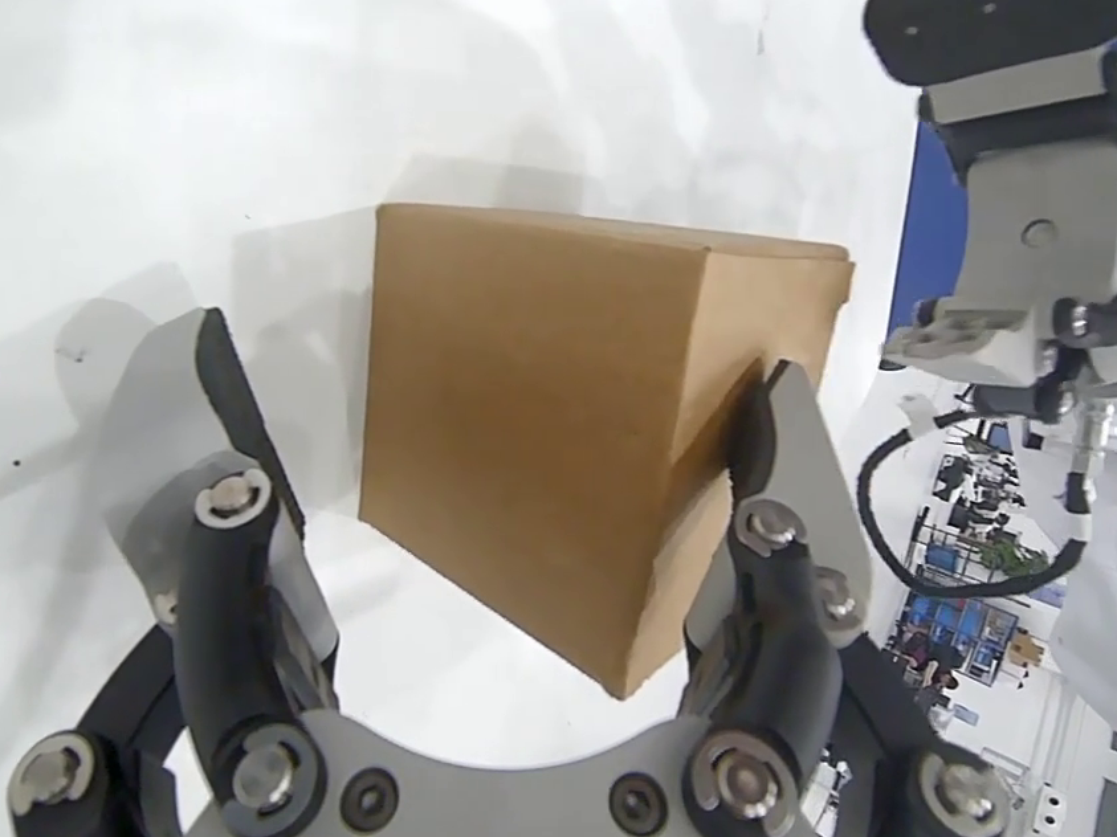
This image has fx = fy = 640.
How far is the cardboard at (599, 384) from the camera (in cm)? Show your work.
True size ≈ 8.4 cm
Edge pixels: (569, 660), (617, 223)
Size in the image = √((617 - 569)² + (660 - 223)²) = 440 px
Depth = focal length · true size / size in the image = 640 · 8.4 / 440 = 12.2 cm
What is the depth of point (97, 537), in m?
0.117
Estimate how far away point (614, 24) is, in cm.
19.1
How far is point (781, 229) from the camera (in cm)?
32.7
